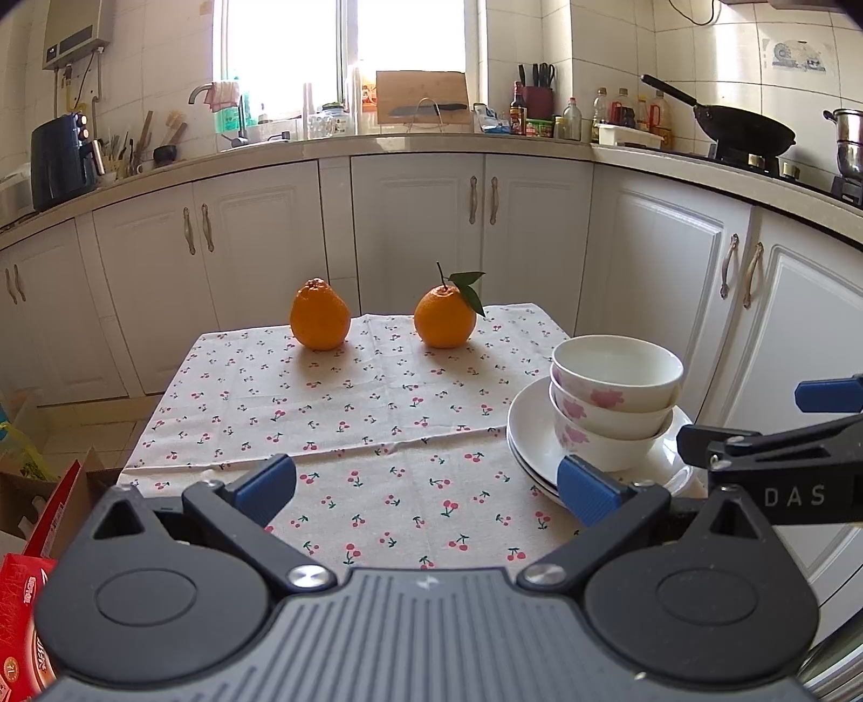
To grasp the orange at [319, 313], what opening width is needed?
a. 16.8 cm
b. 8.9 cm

b.

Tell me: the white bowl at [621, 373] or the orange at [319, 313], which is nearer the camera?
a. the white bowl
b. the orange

a.

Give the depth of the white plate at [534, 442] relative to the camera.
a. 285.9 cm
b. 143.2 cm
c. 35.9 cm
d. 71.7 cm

c.

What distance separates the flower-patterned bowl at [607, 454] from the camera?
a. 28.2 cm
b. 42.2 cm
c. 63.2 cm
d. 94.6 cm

a.

